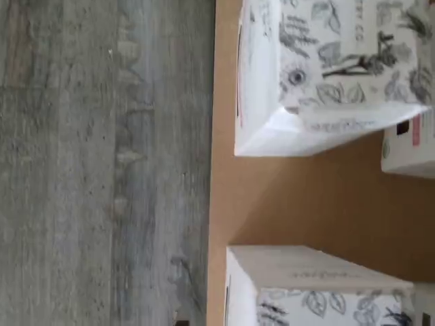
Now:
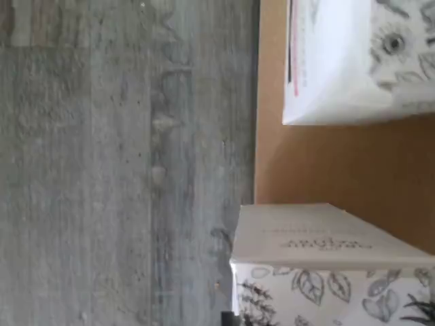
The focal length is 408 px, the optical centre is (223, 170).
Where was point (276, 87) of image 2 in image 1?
[229, 123]
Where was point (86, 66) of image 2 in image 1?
[55, 104]
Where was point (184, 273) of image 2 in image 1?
[143, 302]
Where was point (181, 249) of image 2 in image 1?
[141, 278]
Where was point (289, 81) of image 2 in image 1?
[237, 116]
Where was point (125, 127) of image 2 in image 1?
[90, 160]
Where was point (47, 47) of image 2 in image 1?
[19, 87]
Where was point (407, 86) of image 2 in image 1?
[309, 110]
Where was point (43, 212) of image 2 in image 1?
[5, 243]
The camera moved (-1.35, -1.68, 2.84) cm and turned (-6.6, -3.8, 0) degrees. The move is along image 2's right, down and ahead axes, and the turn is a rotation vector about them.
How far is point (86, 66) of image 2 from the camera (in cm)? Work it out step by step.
In image 1: (55, 104)
Lens distortion: small
Corrected for the turn = (55, 104) rotated by (6.6, 3.8, 0) degrees = (82, 57)
Parallax in y = 57 - 66 = -9 px, too small to triangulate
Depth ~ 37.8 cm
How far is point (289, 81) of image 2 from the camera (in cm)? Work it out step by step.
In image 1: (237, 116)
Lens distortion: small
Corrected for the turn = (237, 116) rotated by (6.6, 3.8, 0) degrees = (265, 67)
Parallax in x = 265 - 289 = -24 px
Pixels from centre = 265 - 223 = 42 px
Depth = (focal length * move right - pixels from centre * move ahead) / parallax = (408 * (-1.35) - 42 * 2.84) / (-24) = (-550.8 - 119.28) / (-24) = -670.08 / (-24) = 27.9 cm
